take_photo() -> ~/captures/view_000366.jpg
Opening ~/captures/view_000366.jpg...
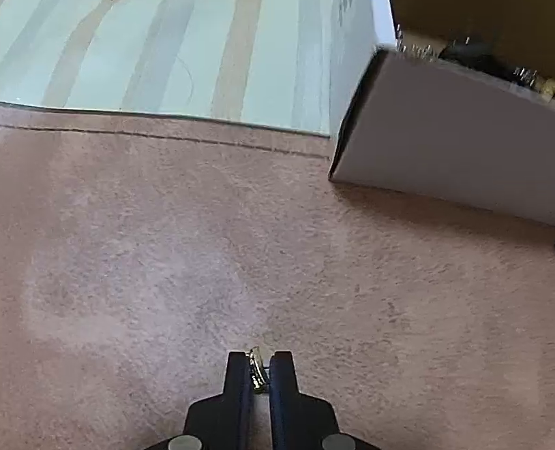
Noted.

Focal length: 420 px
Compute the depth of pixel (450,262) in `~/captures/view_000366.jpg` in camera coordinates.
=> 6.2 inches
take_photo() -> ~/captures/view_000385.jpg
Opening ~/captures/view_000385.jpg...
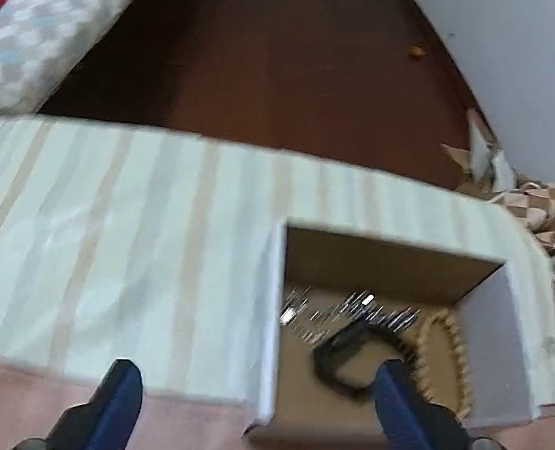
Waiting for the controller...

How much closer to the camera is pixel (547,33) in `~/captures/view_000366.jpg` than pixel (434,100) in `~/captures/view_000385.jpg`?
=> 47.5 inches
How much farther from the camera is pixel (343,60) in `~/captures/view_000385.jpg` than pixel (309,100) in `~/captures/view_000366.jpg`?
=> 48.2 inches
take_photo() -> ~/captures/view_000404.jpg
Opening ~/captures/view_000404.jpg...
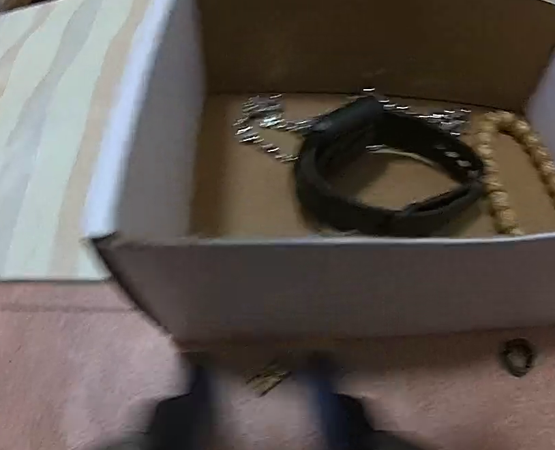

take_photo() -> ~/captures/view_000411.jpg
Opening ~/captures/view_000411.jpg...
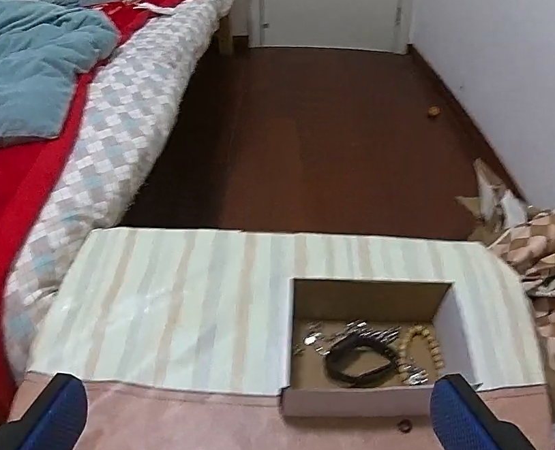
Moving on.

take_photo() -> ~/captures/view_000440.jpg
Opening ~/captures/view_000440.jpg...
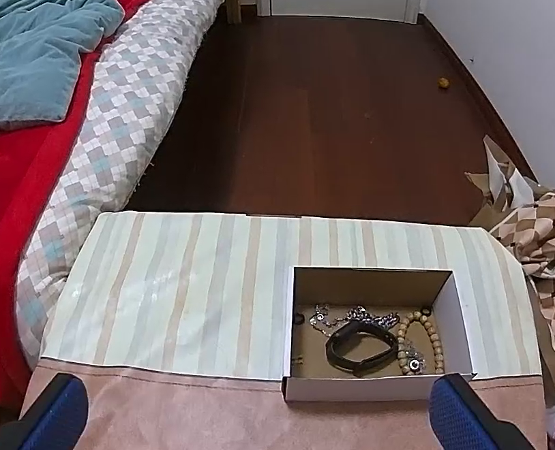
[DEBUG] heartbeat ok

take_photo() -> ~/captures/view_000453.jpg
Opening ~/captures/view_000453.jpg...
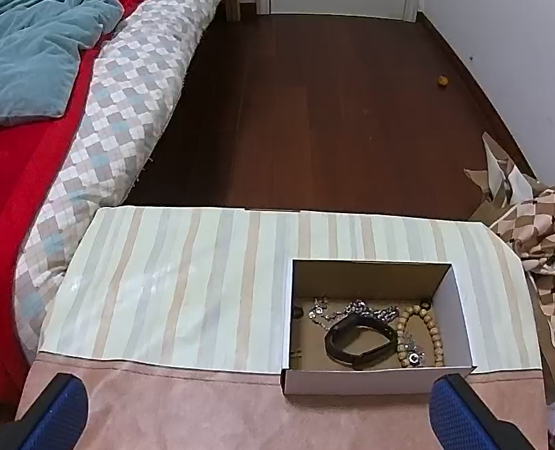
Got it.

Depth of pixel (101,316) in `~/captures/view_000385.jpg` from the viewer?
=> 10.2 inches
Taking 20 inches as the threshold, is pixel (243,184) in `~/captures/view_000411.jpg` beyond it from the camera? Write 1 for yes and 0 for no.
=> 1
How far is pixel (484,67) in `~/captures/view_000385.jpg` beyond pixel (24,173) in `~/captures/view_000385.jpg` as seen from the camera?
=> 38.6 inches
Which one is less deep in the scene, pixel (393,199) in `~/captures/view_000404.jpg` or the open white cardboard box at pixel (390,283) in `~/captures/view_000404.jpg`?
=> The open white cardboard box at pixel (390,283) in `~/captures/view_000404.jpg`
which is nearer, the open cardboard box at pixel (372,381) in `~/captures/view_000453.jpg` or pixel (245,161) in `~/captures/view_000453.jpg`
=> The open cardboard box at pixel (372,381) in `~/captures/view_000453.jpg`
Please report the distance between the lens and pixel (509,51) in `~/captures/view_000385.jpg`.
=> 45.0 inches
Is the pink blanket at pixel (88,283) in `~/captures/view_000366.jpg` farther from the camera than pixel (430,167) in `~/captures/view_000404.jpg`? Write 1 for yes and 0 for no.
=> 0
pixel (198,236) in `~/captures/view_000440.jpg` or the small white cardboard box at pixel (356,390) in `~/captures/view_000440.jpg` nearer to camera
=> The small white cardboard box at pixel (356,390) in `~/captures/view_000440.jpg`
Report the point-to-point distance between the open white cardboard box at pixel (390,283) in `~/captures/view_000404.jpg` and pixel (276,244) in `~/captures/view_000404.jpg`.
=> 1.2 inches
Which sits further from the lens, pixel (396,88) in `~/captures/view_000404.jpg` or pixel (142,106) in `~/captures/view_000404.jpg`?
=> Pixel (396,88) in `~/captures/view_000404.jpg`
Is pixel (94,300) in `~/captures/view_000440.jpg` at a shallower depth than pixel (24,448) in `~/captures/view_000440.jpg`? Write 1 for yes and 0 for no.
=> 0
